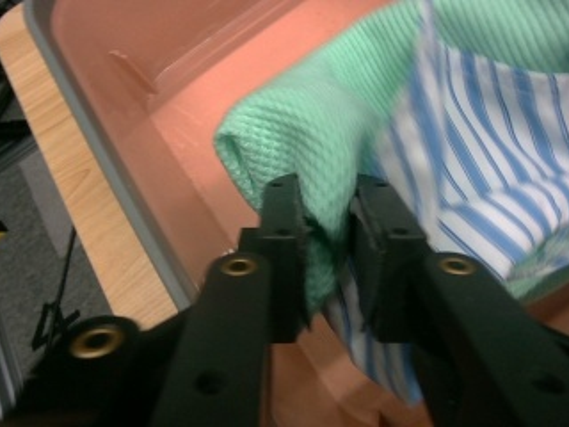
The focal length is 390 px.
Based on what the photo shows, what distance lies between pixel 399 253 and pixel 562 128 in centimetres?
7.1

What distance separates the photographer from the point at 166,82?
256mm

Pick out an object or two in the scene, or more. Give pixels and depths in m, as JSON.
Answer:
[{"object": "green cloth", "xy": [313, 114], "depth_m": 0.106}, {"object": "striped cloth", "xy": [536, 141], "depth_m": 0.108}]

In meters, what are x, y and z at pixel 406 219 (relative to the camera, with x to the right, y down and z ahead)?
(0.027, 0.001, 0.084)

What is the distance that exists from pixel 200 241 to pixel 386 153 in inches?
3.65

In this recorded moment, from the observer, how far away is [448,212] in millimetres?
102

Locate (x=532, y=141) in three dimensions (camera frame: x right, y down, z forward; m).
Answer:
(0.072, -0.021, 0.108)

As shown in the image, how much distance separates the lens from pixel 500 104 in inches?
4.63

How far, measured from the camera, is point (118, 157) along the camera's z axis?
0.479ft

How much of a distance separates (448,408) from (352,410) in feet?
0.411

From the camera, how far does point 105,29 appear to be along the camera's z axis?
216 mm

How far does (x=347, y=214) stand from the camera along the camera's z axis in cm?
10.0

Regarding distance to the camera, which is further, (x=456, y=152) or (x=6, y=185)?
(x=6, y=185)

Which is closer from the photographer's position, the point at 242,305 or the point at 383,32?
the point at 242,305

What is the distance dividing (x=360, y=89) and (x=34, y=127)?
0.820 feet

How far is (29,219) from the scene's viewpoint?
3.631ft

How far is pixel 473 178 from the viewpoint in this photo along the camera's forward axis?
0.345 ft
